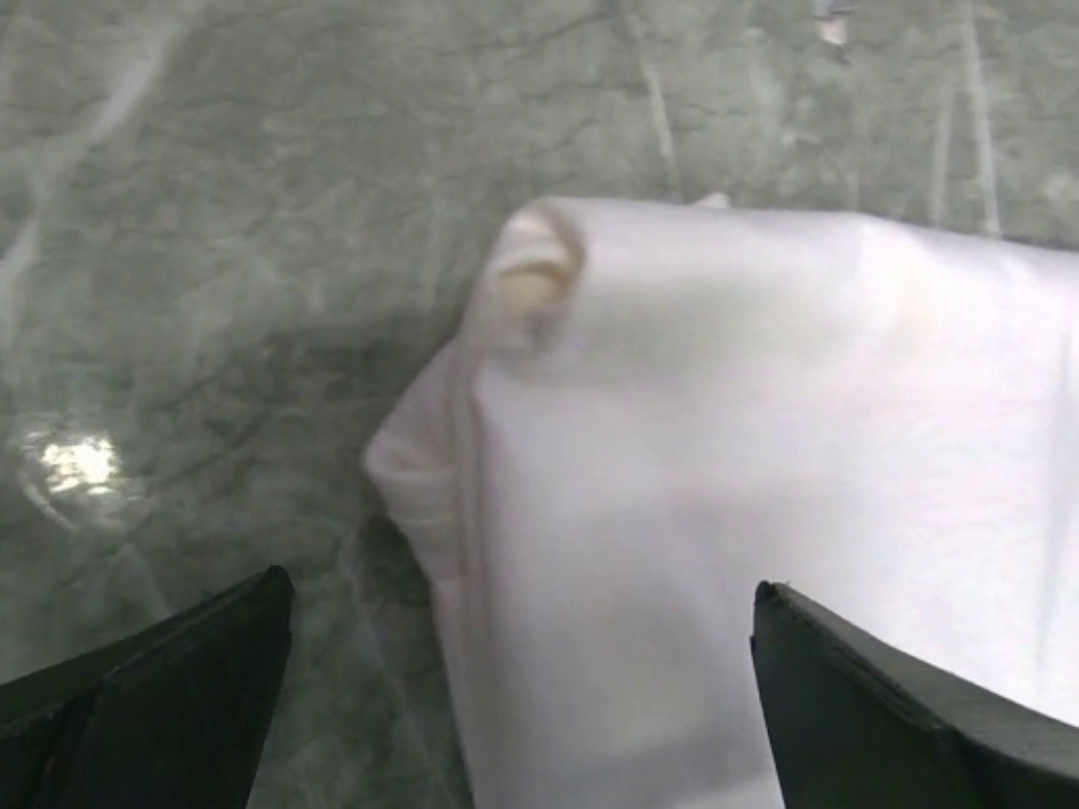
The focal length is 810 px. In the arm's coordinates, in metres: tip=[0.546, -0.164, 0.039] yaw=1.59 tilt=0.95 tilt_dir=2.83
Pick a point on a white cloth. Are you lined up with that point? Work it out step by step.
White cloth: pixel (683, 403)
Going straight down, the gripper lands at: (517, 596)
Gap right in the picture ≈ 0.035 m
Gap up in the picture ≈ 0.037 m
Picture right, in the arm's axes = (cos(yaw), sin(yaw)) = (cos(1.59), sin(1.59)) = (-0.019, 1.000)
Picture up, in the arm's axes = (-sin(yaw), cos(yaw)) = (-1.000, -0.019)
Move = gap right · picture right + gap up · picture up = 0.035 · (-0.019, 1.000) + 0.037 · (-1.000, -0.019) = (-0.038, 0.034) m
Goal = tip + move = (0.546, -0.164) + (-0.038, 0.034) = (0.508, -0.130) m
Distance to move = √((-0.038)² + 0.034²) = 0.051 m
Lined up (within 0.02 m)? 0.051 ≥ 0.02, so no
